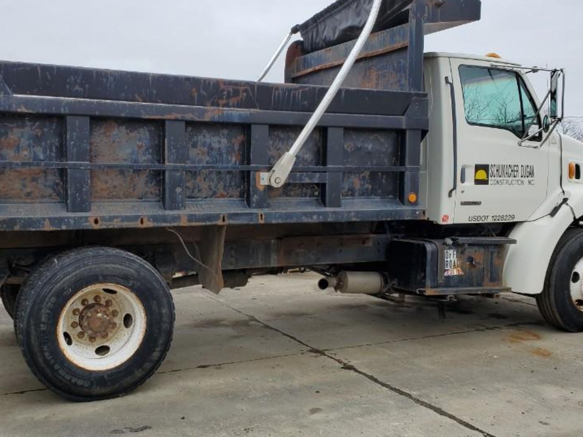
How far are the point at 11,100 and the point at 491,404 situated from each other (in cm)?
383

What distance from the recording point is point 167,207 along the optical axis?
4466 millimetres

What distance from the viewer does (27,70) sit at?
13.2ft

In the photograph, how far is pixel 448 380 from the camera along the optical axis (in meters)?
5.05

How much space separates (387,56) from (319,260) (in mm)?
1958

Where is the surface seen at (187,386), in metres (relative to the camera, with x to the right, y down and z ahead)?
(-0.78, 1.25, 4.72)

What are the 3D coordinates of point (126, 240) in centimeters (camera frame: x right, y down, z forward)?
(-126, 17, 480)

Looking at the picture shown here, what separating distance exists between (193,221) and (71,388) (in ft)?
4.60

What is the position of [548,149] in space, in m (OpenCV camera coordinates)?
(2.49, -0.68, 6.31)

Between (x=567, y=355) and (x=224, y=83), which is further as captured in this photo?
(x=567, y=355)

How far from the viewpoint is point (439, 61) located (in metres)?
5.69

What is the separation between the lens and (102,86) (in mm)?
4228

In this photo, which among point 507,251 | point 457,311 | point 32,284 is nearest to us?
point 32,284

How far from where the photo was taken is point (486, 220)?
598 centimetres

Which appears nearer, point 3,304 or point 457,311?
point 3,304

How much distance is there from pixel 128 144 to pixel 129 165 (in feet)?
0.49

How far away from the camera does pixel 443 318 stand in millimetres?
7047

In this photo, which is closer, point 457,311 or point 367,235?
point 367,235

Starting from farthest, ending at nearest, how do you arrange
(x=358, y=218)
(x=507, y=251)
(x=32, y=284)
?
(x=507, y=251), (x=358, y=218), (x=32, y=284)

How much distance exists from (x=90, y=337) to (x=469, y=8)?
13.7 ft

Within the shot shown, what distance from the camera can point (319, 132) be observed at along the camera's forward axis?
5051mm

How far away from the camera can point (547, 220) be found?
6.24 m

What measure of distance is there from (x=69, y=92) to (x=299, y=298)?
15.4 feet
